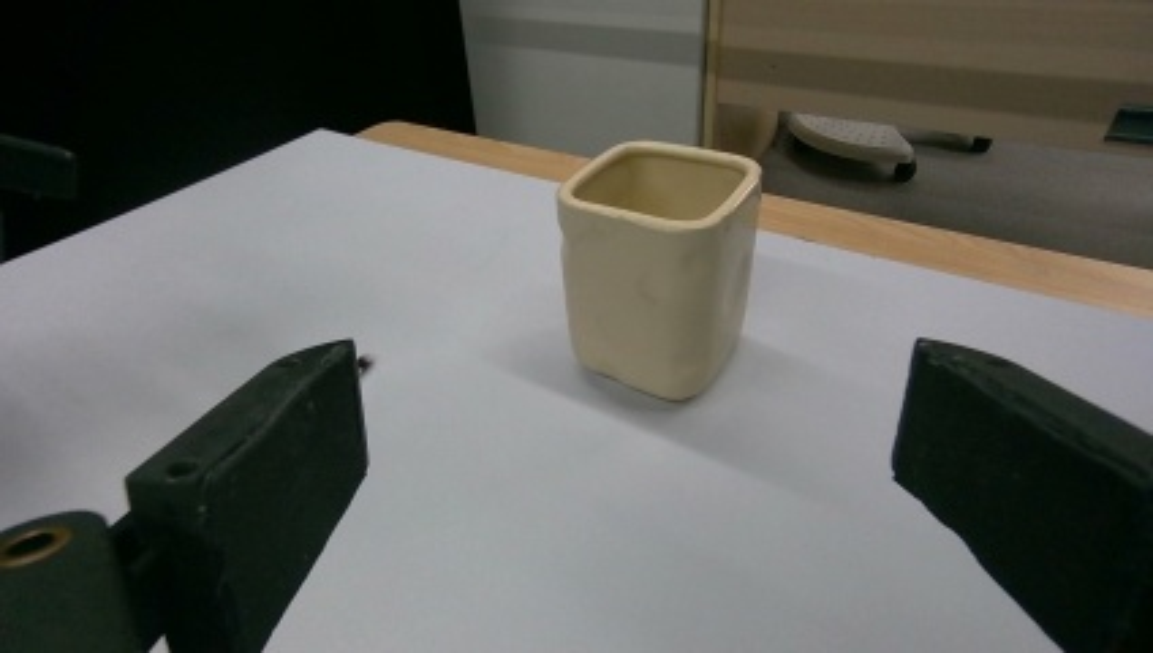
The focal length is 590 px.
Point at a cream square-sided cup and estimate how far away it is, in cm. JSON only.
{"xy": [659, 295], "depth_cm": 26.4}
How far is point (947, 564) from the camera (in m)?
0.23
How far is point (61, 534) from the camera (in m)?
0.06
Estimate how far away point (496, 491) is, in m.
0.28
